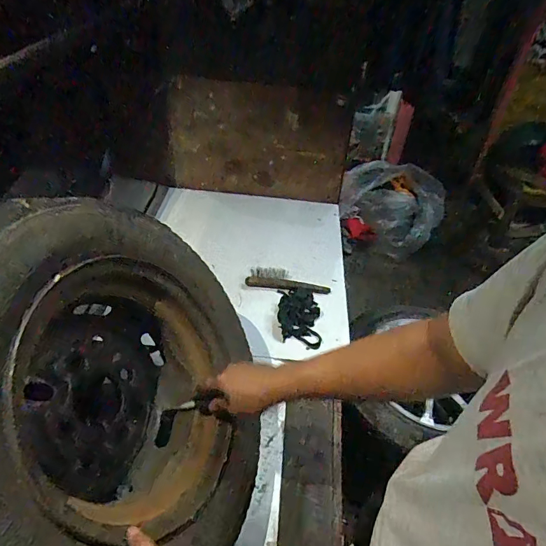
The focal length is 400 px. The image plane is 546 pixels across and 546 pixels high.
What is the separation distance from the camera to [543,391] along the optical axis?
0.700 feet

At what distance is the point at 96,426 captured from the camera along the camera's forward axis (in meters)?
0.53

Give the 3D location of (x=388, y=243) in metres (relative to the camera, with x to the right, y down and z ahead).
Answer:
(0.566, -0.145, 1.972)

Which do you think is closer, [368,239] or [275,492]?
[275,492]

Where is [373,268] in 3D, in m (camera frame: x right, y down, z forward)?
(0.515, -0.024, 2.054)

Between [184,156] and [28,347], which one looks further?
[184,156]

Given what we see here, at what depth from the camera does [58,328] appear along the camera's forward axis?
1.715ft

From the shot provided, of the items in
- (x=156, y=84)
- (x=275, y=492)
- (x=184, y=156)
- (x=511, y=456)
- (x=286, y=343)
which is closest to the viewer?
(x=511, y=456)

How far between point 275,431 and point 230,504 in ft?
0.63

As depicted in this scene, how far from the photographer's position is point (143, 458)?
54.0cm

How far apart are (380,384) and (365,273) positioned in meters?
1.65

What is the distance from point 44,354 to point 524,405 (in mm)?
517

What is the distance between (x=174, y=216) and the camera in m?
1.12

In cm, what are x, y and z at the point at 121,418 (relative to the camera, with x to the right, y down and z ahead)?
(-20.7, 19.9, 55.1)

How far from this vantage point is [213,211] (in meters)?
1.15

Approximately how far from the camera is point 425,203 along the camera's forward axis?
1929 millimetres

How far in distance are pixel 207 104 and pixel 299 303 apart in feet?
1.91

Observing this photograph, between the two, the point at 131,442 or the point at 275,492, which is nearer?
the point at 131,442

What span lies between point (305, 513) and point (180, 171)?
1.00m

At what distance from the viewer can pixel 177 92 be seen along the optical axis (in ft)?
3.43

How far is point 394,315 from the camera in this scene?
1.32 metres

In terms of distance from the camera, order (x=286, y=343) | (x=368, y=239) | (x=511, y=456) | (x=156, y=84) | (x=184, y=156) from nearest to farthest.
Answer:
1. (x=511, y=456)
2. (x=286, y=343)
3. (x=156, y=84)
4. (x=184, y=156)
5. (x=368, y=239)

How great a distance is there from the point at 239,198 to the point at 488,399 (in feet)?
3.44
